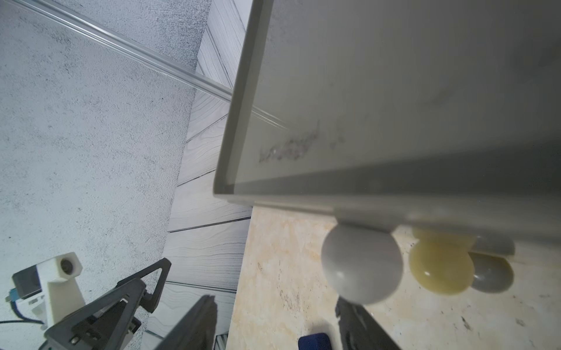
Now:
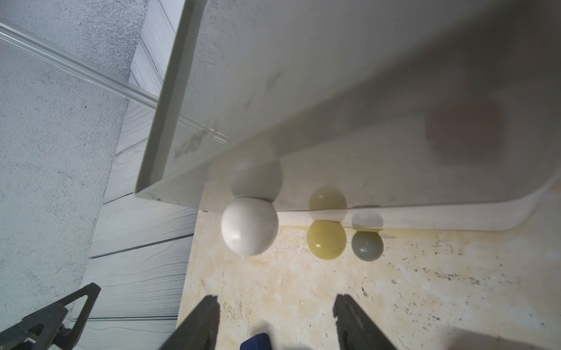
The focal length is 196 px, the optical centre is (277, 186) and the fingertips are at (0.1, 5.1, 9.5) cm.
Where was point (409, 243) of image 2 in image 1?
[555, 276]
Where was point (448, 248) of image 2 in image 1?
out of view
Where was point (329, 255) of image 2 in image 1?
[443, 289]
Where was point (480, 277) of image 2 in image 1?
out of view
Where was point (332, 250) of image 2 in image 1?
[449, 286]
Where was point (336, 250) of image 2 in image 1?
[456, 287]
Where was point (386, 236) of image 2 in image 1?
[514, 261]
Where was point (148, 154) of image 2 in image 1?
[223, 156]
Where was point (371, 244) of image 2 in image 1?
[495, 273]
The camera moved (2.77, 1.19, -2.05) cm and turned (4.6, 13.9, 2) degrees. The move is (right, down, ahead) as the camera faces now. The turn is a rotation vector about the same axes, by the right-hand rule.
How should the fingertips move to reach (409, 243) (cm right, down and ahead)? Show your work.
Same point in image 1: (555, 276)
Lens distortion: small
Without the rotation = (555, 276) rotated by (-4.6, -13.9, -2) degrees = (455, 264)
Parallax in x = 455 - 409 = 46 px
Pixels from centre = 455 - 277 = 178 px
Depth = (focal length × move right - pixels from centre × move ahead) / parallax = (196 × 2.77 - 178 × (-2.05)) / 46 = (542.92 - (-364.9)) / 46 = 907.82 / 46 = 19.7 cm
Right of the camera ≈ 13.3 cm
Down from the camera ≈ 5.3 cm
Offset = (right, down, depth) - fingertips = (13.3, 5.3, 19.7) - (0.1, 5.1, 9.5) = (13.2, 0.2, 10.2) cm
If I closed now, would that point be between the fingertips? no
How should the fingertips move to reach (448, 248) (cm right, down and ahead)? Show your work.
Same point in image 1: out of view, so can't triangulate
Depth ≈ 17.2 cm
Right of the camera ≈ 15.1 cm
Down from the camera ≈ 5.1 cm
Offset = (right, down, depth) - fingertips = (15.1, 5.1, 17.2) - (0.1, 5.1, 9.5) = (15.0, 0.0, 7.7) cm
If I closed now, would that point be between the fingertips? no
